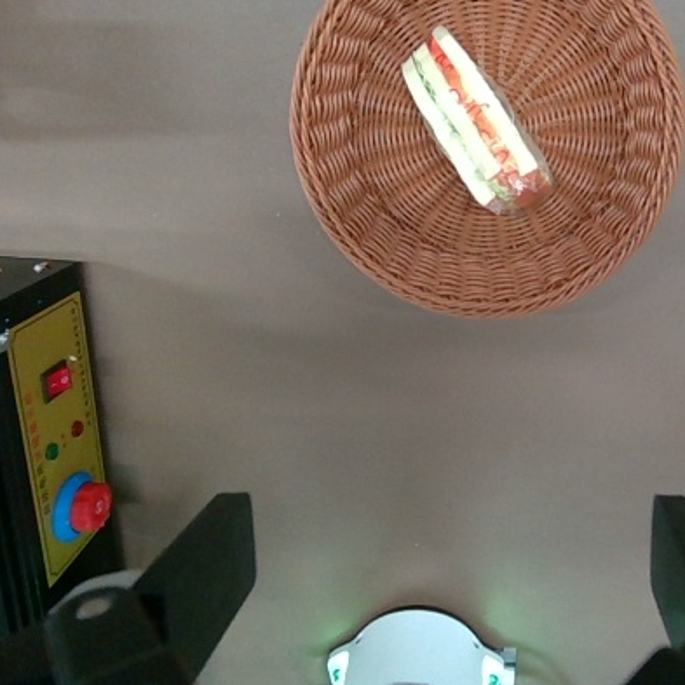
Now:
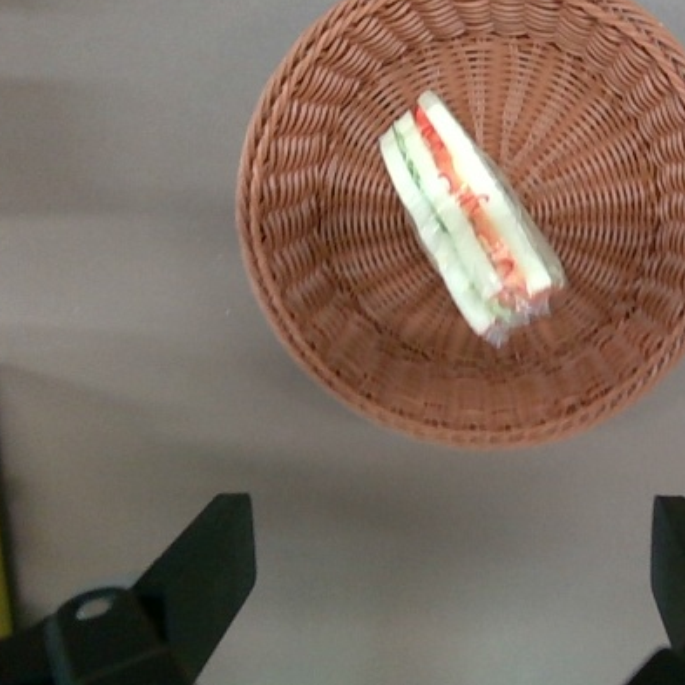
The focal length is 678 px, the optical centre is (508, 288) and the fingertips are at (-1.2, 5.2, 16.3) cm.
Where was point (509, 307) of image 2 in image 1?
[506, 186]
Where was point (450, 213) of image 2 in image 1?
[459, 118]
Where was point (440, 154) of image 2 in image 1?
[450, 74]
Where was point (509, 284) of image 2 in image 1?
[506, 168]
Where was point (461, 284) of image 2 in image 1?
[468, 170]
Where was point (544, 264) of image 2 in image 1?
[533, 155]
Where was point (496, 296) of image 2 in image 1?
[495, 177]
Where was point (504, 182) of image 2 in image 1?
[501, 97]
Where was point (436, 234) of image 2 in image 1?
[449, 134]
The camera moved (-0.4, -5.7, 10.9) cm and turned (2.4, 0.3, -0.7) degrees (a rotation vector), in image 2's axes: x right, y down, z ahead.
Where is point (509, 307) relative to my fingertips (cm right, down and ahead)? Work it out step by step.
Match in image 1: (506, 186)
Lens distortion: small
Without the rotation = (506, 186) rotated by (-2.4, -0.3, 0.7) degrees = (504, 215)
Disparity in y = 215 - 307 = -92 px
Pixels from centre = 215 - 288 = -73 px
Depth = (focal length · move down - pixels from centre · move ahead) / disparity = (678 · (-5.7) - (-73) · 10.9) / (-92) = (-3864.6 - (-795.7)) / (-92) = -3068.9 / (-92) = 33.4 cm
Right of the camera = (x - centre x) · depth / focal length = (509 - 508) · 33.4 / 678 = 0.0 cm
Down from the camera = (y - centre y) · depth / focal length = (307 - 288) · 33.4 / 678 = 0.9 cm
Offset = (right, down, depth) - fingertips = (0.0, 0.9, 33.4) - (-1.2, 5.2, 16.3) = (1.2, -4.3, 17.1) cm
Between the fingers? no
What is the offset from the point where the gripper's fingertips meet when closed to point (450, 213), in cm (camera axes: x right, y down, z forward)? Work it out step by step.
Match in image 1: (459, 118)
Lens distortion: small
Without the rotation = (459, 118) rotated by (-2.4, -0.3, 0.7) degrees = (458, 147)
Disparity in y = 147 - 213 = -66 px
Pixels from centre = 147 - 288 = -141 px
Depth = (focal length · move down - pixels from centre · move ahead) / disparity = (678 · (-5.7) - (-141) · 10.9) / (-66) = (-3864.6 - (-1536.9)) / (-66) = -2327.7 / (-66) = 35.3 cm
Right of the camera = (x - centre x) · depth / focal length = (450 - 508) · 35.3 / 678 = -3.0 cm
Down from the camera = (y - centre y) · depth / focal length = (213 - 288) · 35.3 / 678 = -3.9 cm
Offset = (right, down, depth) - fingertips = (-3.0, -3.9, 35.3) - (-1.2, 5.2, 16.3) = (-1.8, -9.1, 19.0) cm
Between the fingers? no
